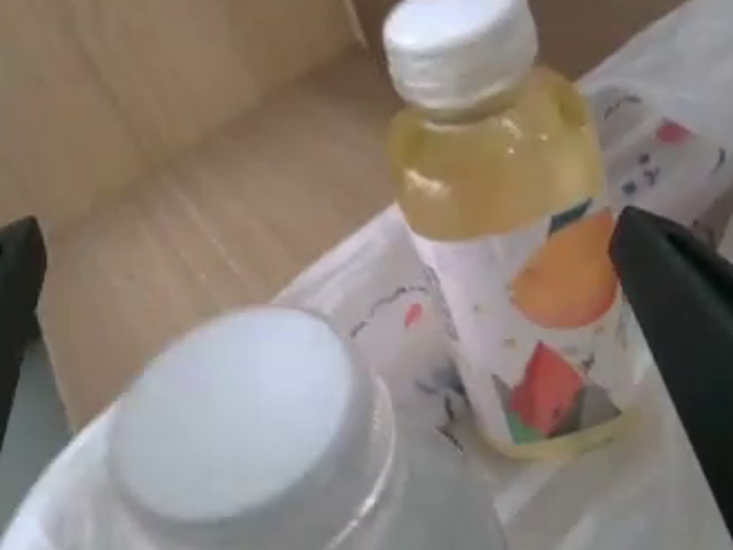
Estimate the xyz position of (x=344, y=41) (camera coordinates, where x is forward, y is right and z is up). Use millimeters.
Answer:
(610, -20, 196)

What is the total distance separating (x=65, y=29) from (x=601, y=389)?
1.450 feet

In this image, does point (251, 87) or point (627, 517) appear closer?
point (627, 517)

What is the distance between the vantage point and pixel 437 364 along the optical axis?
0.309 m

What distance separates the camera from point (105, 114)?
548 millimetres

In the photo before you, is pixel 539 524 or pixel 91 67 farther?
pixel 91 67

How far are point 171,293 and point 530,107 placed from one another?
337 millimetres

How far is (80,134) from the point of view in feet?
1.791

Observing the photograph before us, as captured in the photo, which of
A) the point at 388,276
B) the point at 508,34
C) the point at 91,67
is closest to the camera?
the point at 508,34

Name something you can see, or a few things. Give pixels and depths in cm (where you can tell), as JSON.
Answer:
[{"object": "clear bottle", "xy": [235, 422]}, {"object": "yellow drink bottle", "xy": [512, 231], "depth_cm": 22.0}]

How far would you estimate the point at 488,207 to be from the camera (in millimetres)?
217

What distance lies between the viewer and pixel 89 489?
199 millimetres

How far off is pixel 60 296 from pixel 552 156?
42.6cm

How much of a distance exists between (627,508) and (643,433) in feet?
0.113

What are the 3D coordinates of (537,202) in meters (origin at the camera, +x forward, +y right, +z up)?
(0.218, 0.048, 0.021)

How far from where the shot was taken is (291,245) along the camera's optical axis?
48.9cm

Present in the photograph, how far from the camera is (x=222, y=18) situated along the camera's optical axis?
557 mm

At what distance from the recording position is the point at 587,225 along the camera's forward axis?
0.740 ft
